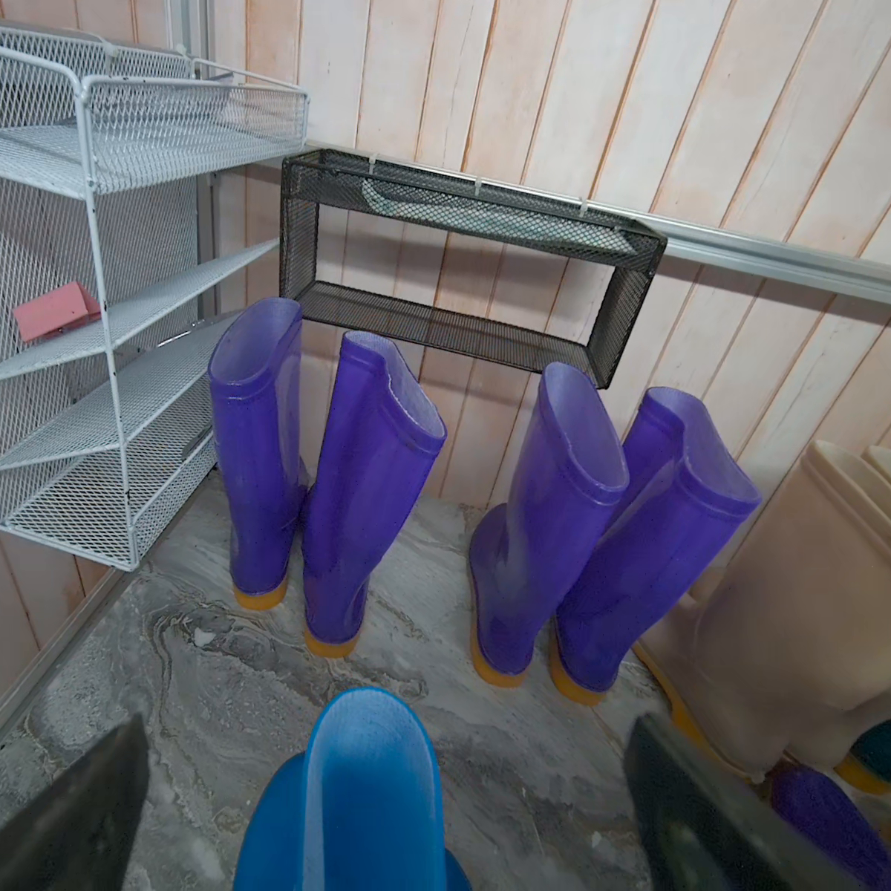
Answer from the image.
How should the gripper move sideways to get away from the beige boot @ [848, 595]: to the left or to the right?
a. left b. right
Answer: a. left
From the camera's view, does the purple rain boot @ [531, 546] sit left or right of the gripper?
a. right b. left
Answer: a. right
